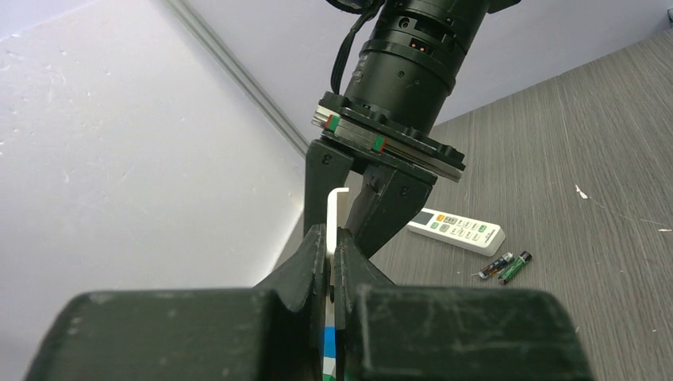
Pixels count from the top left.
distance the remote at (456, 230) and the spot at pixel (482, 226)
1. 1.6cm
2. 3.5cm
3. 0.8cm
Answer: 2
Find the distance between the spot at pixel (24, 165) and the camera.
1. 31.0cm
2. 48.6cm
Answer: 2
If you measured straight from the spot at pixel (672, 228) to the thin white plate at (332, 221) with a ruler, what would you get?
1. 34.9cm
2. 63.8cm
3. 19.1cm
Answer: 1
Need to know the nearer one: the thin white plate at (332, 221) or the remote at (456, 230).
1. the thin white plate
2. the remote
Answer: 1
Depth of the spot at pixel (482, 226) from the viewer?
1. 27.1cm
2. 41.6cm
3. 11.5cm
4. 17.6cm
Answer: 2
how far is the spot at pixel (24, 165) from the spot at pixel (67, 199) in real life
1. 3.3cm
2. 1.6cm
3. 6.9cm
4. 14.3cm
Answer: 3
Which is closer to the camera if you compare the spot at pixel (67, 199) and the spot at pixel (594, 150)?
1. the spot at pixel (594, 150)
2. the spot at pixel (67, 199)
Answer: 1
Say how far the spot at pixel (594, 150) is from the spot at pixel (290, 220).
1. 60.5cm
2. 33.5cm
Answer: 1
